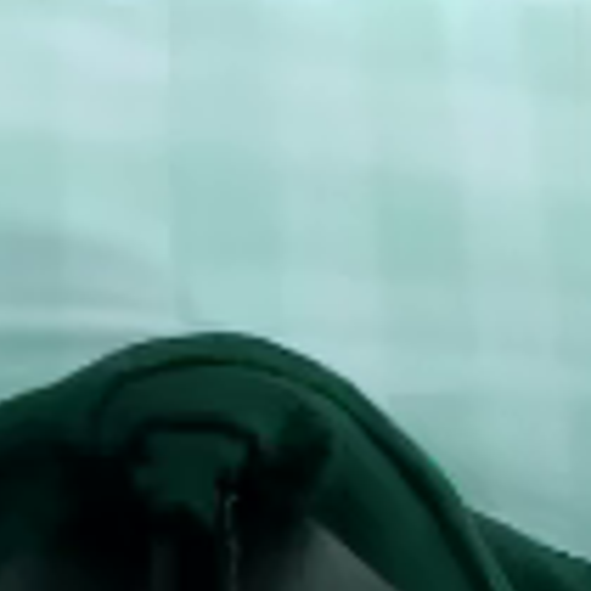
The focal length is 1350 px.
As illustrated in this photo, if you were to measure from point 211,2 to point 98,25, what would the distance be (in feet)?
0.147

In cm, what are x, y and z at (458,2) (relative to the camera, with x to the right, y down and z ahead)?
(6.2, -11.2, 52.0)

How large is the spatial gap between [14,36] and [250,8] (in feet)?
0.294

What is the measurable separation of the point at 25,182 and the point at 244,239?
7.7 cm

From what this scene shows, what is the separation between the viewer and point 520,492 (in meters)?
0.478

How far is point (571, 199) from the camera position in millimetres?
525

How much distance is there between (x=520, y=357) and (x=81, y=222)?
6.74 inches

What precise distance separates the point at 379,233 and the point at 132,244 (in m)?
0.095

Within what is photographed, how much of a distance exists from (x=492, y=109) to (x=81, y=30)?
165 mm

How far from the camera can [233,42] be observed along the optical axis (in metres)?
0.463

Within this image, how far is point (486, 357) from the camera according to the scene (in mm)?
484

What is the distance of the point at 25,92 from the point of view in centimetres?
41.8

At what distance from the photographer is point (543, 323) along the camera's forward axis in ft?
1.648

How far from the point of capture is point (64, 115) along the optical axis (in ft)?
1.388

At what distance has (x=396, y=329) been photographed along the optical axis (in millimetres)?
468

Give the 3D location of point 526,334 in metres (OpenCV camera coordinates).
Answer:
(0.084, 0.014, 0.497)

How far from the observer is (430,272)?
482 millimetres

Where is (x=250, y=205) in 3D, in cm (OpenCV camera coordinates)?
(-1.5, -3.0, 45.0)
